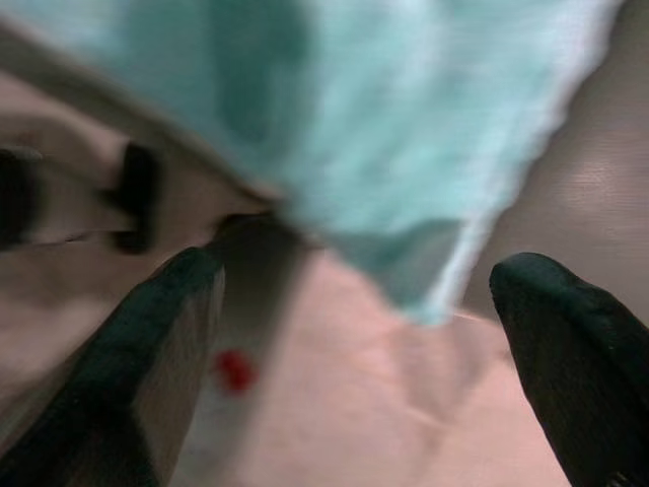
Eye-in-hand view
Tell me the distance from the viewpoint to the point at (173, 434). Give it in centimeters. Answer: Depth: 7.0 centimeters.
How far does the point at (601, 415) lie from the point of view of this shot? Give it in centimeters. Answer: Its depth is about 6.3 centimeters.
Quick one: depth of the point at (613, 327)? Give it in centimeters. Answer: Around 6.7 centimeters.
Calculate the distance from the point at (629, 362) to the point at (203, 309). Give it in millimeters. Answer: Close to 74 millimeters.
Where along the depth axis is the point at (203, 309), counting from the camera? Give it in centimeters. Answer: 8.4 centimeters, roughly.
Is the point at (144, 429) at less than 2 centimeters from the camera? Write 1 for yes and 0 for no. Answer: 0
